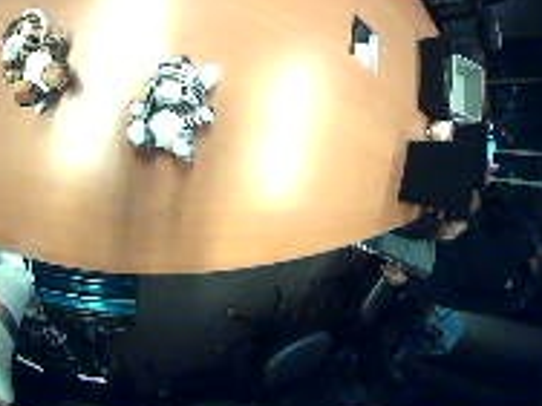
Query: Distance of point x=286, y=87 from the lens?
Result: 43.6 centimetres.
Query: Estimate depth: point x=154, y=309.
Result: 126.2 centimetres.
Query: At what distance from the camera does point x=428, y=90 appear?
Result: 77.0 centimetres.
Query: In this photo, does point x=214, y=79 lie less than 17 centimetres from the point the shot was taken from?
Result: No.
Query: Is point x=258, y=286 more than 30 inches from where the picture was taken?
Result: Yes.
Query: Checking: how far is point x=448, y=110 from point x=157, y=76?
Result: 114.6 centimetres.
